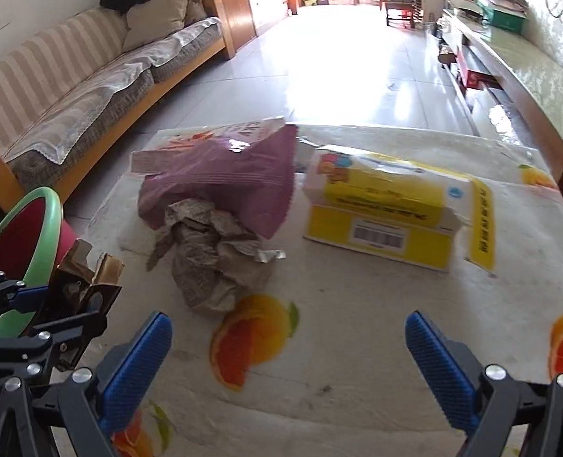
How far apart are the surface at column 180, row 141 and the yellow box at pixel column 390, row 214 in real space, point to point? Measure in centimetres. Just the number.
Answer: 20.8
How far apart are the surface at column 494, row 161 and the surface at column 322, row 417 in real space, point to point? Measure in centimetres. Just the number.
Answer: 29.2
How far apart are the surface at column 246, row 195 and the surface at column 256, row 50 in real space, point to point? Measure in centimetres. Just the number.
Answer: 228.8
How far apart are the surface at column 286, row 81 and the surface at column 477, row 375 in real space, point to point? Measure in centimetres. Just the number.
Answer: 163.6
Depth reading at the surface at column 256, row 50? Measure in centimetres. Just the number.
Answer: 197.9
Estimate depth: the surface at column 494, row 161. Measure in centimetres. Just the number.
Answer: 24.1
